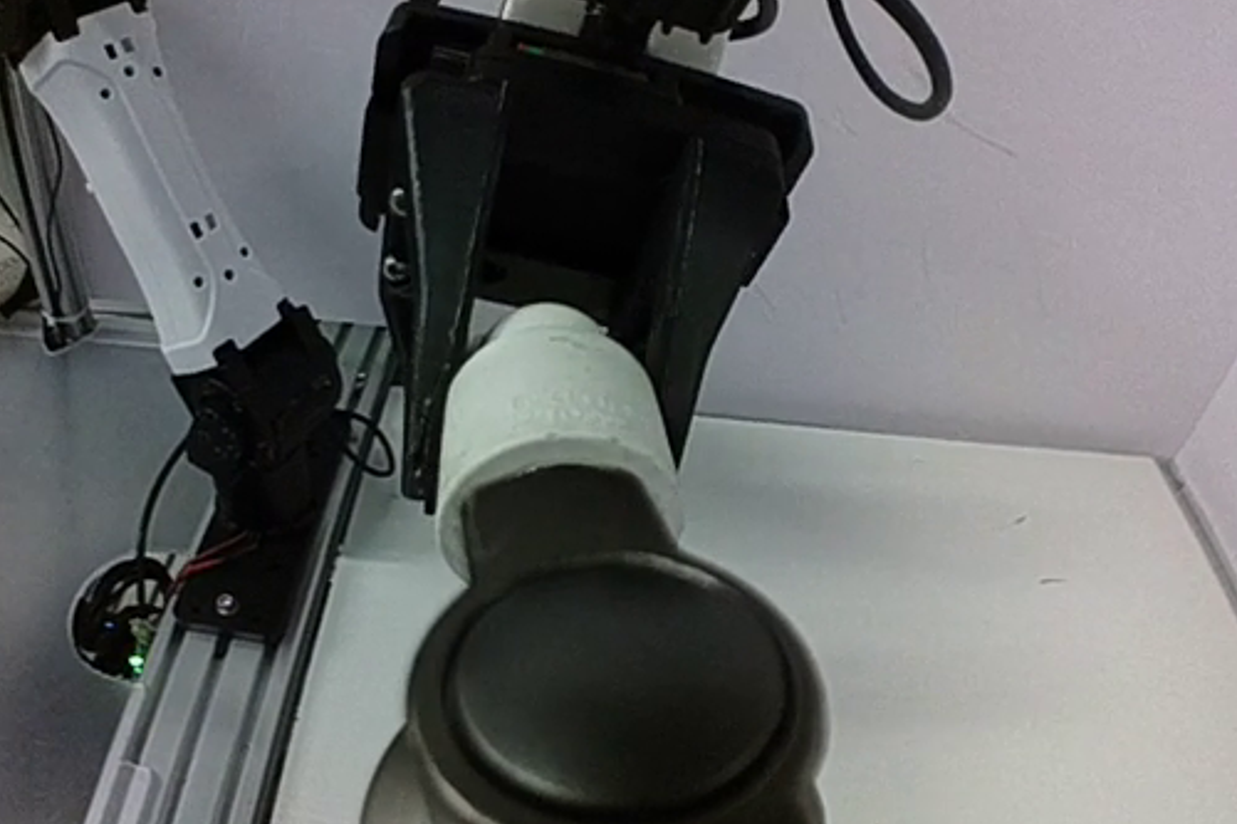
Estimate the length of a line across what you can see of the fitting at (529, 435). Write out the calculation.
True size ≈ 3.4 cm
Edge pixels: (441, 456), (656, 407)
Size in the image = √((656 - 441)² + (456 - 407)²) = 221 px
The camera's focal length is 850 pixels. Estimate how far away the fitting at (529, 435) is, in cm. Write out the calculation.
Distance from the camera = focal length × true size / size in the image = 850 × 3.4 / 221 = 13.1 cm
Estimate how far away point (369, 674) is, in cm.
47.0
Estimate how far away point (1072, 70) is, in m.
0.502
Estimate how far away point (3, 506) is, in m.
0.514
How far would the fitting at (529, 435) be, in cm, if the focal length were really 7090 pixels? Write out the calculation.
Distance from the camera = focal length × true size / size in the image = 7090 × 3.4 / 221 = 109.1 cm
